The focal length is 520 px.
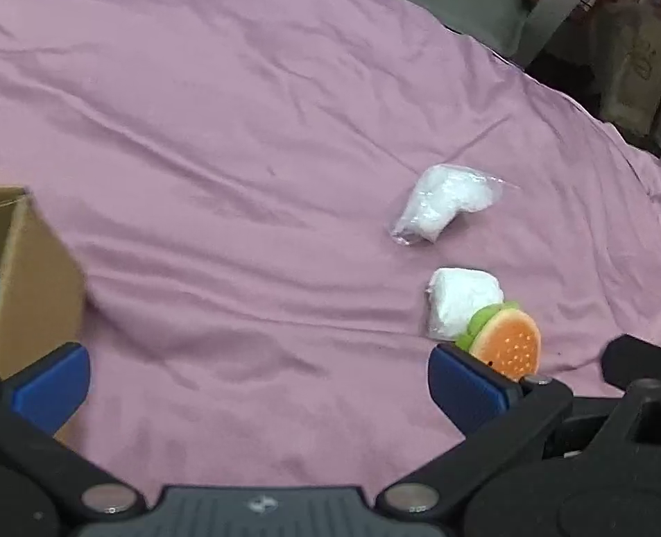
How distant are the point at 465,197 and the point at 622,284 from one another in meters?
0.168

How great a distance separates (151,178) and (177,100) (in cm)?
7.6

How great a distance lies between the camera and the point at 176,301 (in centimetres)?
27.7

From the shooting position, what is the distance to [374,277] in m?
0.321

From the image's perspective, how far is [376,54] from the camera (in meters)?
0.433

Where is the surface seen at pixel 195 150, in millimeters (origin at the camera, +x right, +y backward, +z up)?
(-92, -339, 81)

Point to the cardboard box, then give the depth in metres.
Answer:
(38,261), 0.195 metres

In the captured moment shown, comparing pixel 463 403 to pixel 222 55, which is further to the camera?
pixel 222 55

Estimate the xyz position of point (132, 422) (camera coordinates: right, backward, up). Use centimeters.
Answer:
(-9.9, -24.2, -8.1)

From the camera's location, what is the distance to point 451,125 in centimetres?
40.4

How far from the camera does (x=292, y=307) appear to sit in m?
0.294

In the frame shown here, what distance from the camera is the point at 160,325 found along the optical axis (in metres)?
0.267

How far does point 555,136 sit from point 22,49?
0.465m

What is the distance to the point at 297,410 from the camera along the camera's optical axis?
0.865 feet

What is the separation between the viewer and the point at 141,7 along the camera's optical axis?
0.397 meters

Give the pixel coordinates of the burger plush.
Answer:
(510,348)

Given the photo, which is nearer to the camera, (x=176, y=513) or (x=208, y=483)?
(x=176, y=513)

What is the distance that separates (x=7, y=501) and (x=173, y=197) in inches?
11.06

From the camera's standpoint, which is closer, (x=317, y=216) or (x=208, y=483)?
(x=208, y=483)
